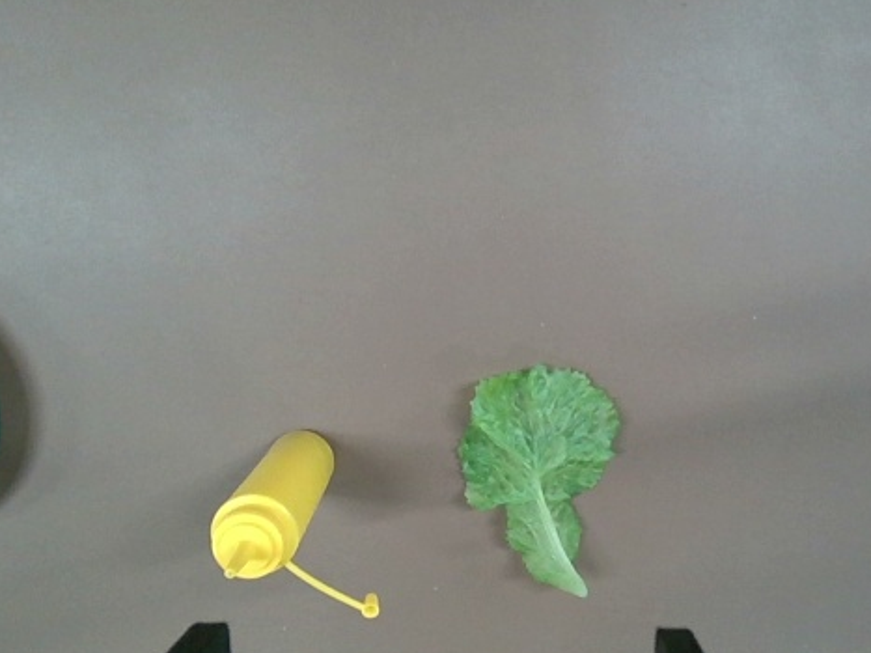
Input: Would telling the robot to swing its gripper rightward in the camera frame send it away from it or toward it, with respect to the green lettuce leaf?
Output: Toward it
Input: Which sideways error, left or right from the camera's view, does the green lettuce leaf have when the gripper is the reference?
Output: Right
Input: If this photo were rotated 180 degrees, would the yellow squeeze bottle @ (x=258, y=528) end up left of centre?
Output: No
